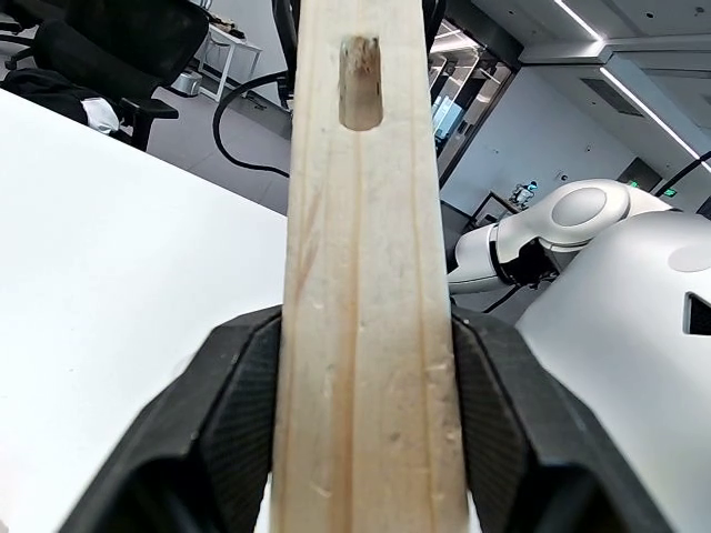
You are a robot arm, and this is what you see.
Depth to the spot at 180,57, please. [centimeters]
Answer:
125.3 centimeters
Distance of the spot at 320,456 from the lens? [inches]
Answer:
2.8 inches
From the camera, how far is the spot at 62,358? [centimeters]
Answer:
27.4 centimeters
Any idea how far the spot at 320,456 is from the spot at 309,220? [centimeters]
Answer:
5.7 centimeters
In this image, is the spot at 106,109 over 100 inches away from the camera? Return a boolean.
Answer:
false
